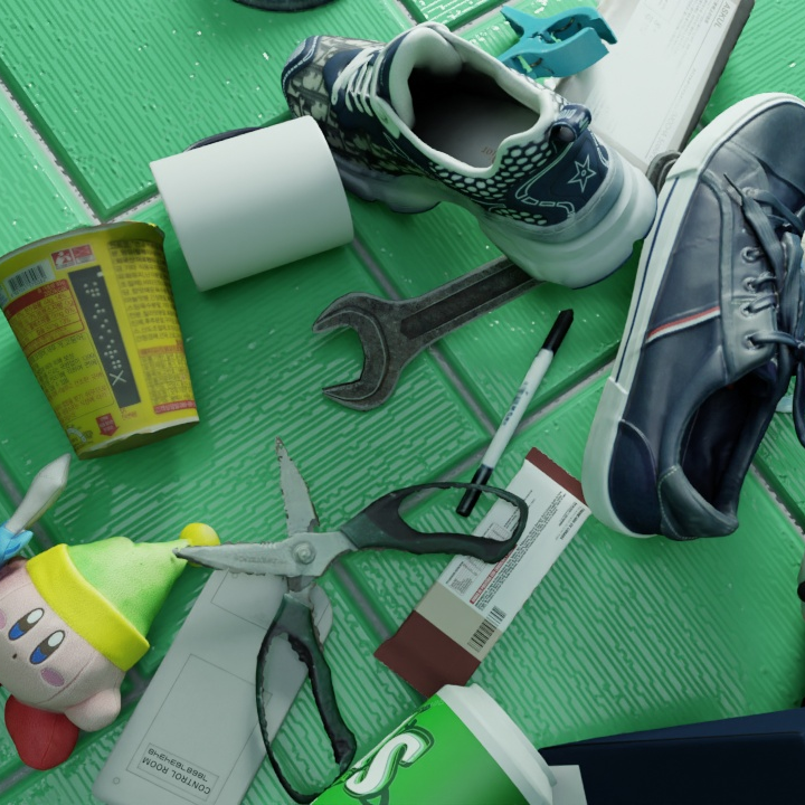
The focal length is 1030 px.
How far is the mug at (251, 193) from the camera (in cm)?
62.1
